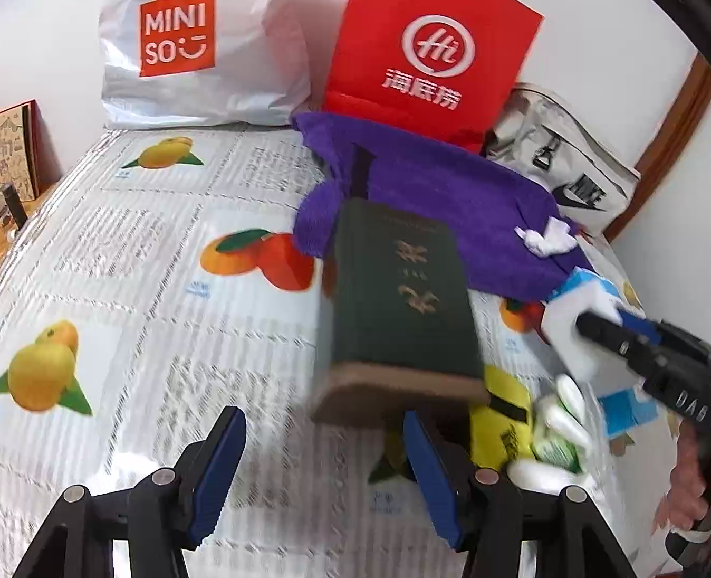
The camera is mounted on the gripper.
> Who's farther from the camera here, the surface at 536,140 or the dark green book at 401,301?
The surface at 536,140.
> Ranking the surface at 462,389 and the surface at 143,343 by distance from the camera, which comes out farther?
The surface at 143,343.
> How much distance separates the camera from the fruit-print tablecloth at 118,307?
0.166 meters.
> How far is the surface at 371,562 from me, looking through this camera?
0.124 meters.
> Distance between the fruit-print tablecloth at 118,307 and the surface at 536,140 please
0.543 meters.
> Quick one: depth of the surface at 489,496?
0.062 meters.
